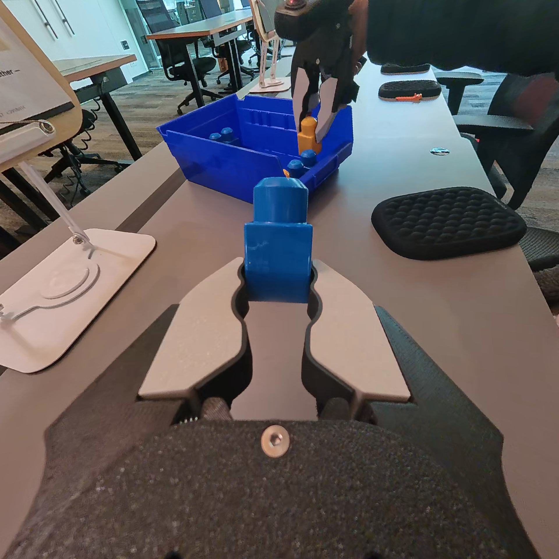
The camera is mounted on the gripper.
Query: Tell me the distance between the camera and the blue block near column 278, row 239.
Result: It's roughly 10.8 cm from the lens.
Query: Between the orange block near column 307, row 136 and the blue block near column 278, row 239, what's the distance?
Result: About 37.8 cm.
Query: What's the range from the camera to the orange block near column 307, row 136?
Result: About 40.5 cm from the camera.
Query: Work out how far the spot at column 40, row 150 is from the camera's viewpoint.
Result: 26.4 cm.
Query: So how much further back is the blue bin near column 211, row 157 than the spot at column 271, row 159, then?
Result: By about 7.6 cm.
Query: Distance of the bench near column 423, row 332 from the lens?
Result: Around 24.5 cm.
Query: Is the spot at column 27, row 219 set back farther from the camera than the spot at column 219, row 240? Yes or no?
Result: yes
